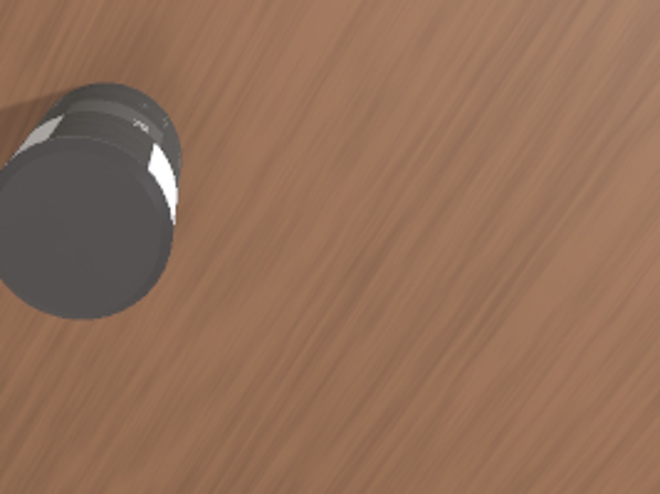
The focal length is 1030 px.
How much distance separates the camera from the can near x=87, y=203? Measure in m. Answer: 0.342
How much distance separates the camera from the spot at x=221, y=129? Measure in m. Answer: 0.463
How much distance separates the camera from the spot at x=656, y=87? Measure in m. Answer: 0.479
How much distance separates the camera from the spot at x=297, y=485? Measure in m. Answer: 0.523
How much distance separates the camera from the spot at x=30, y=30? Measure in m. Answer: 0.440
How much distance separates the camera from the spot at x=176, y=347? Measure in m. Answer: 0.492
